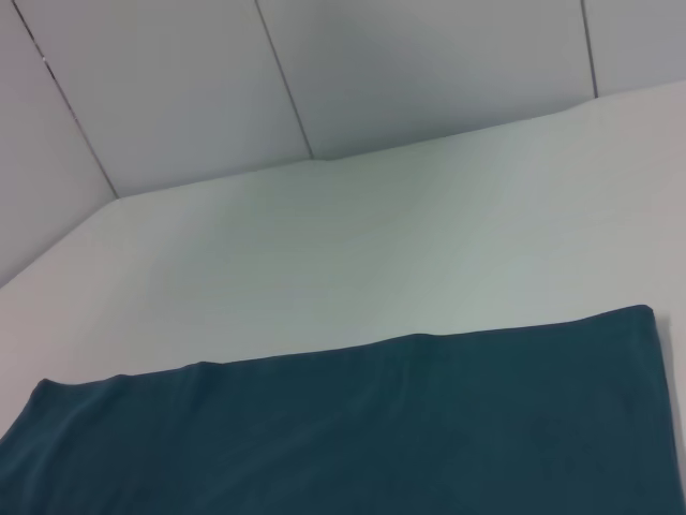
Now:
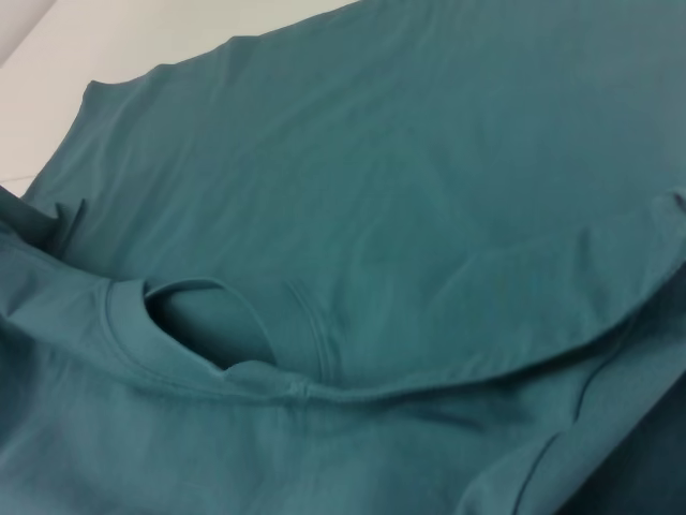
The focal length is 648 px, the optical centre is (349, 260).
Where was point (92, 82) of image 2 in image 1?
[45, 380]
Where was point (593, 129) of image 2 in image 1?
out of view
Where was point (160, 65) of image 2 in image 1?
[119, 375]
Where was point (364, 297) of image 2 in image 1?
out of view
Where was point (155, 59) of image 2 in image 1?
[118, 364]
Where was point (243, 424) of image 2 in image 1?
out of view
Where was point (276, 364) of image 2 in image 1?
out of view
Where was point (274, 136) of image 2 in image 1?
[231, 492]
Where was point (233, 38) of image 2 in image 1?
[202, 362]
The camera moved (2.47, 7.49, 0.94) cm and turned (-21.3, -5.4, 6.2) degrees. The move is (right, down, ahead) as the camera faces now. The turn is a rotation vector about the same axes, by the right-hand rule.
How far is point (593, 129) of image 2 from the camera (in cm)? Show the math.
In image 1: out of view, so can't triangulate
Depth by eye ≈ 31.7 cm
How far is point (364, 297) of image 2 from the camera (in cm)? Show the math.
In image 1: out of view, so can't triangulate
Depth by eye ≈ 31.5 cm
